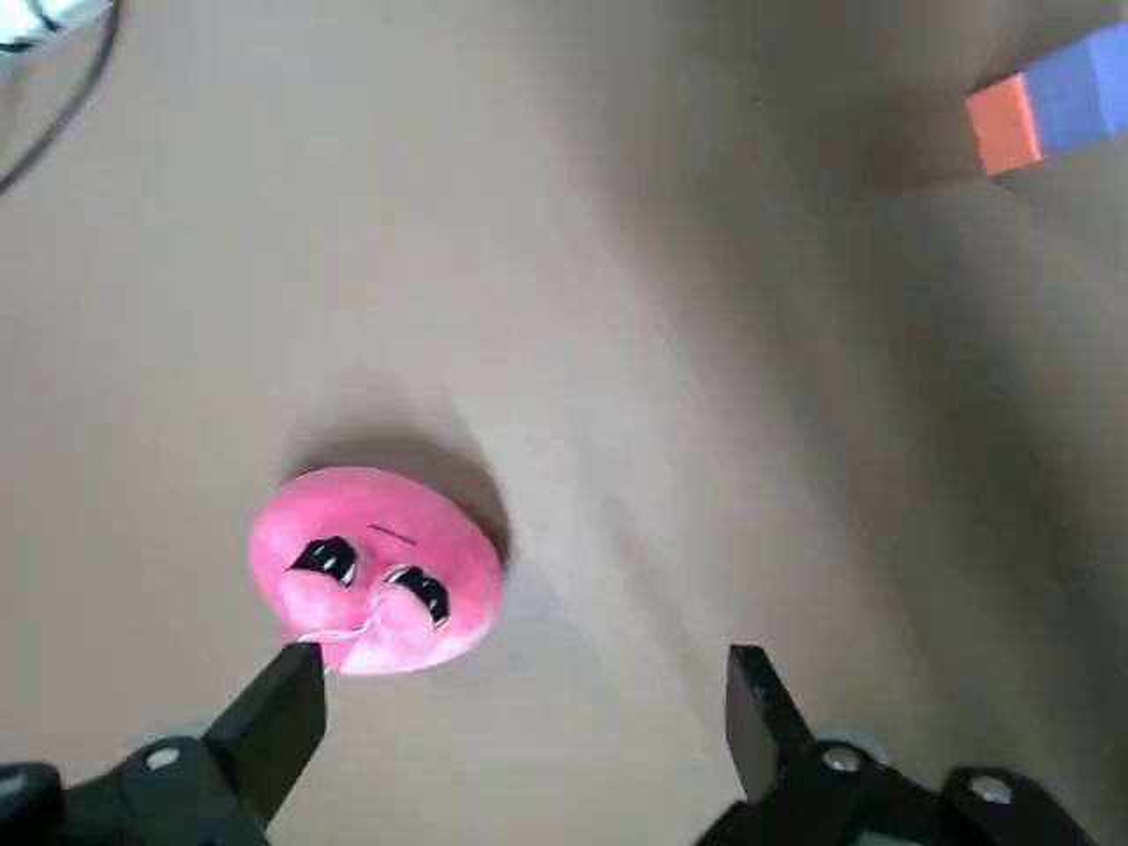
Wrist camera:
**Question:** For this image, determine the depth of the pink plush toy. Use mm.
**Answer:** 445

